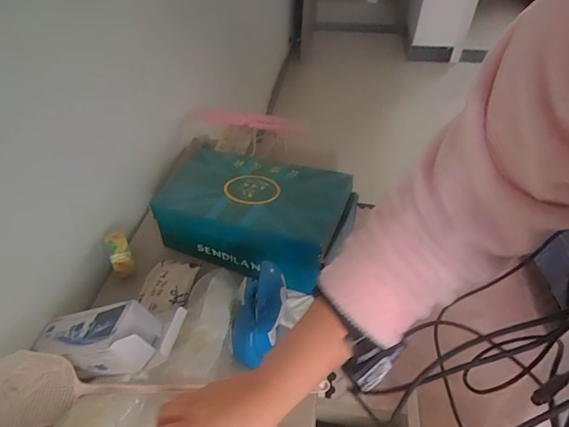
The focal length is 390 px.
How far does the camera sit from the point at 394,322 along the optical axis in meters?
0.381

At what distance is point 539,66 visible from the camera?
0.773 feet

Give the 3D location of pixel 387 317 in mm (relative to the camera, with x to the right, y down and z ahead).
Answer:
(95, 96, 376)

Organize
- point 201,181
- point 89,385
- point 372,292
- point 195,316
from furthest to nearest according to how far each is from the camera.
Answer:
point 201,181, point 195,316, point 89,385, point 372,292

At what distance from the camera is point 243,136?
1.043m

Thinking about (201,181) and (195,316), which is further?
(201,181)

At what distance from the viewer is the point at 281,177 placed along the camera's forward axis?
2.482 ft

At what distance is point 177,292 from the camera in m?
0.653

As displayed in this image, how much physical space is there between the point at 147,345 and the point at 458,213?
39.5cm

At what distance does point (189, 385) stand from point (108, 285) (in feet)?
0.904

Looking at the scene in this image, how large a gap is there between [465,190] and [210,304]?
41.6cm

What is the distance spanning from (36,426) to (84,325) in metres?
0.133

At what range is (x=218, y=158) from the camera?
2.673ft

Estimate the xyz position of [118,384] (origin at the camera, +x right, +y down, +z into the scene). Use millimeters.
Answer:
(-219, 225, 504)

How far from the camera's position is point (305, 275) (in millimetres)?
708

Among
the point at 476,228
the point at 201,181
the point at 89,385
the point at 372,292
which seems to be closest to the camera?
the point at 476,228

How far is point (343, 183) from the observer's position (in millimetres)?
735

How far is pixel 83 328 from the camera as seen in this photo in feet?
1.710

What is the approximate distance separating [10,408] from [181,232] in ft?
1.211

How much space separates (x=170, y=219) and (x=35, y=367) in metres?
0.328

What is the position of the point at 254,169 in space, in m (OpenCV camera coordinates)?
(-0.061, -0.089, 0.782)

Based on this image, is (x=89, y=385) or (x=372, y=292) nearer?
(x=372, y=292)

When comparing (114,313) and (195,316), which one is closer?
(114,313)
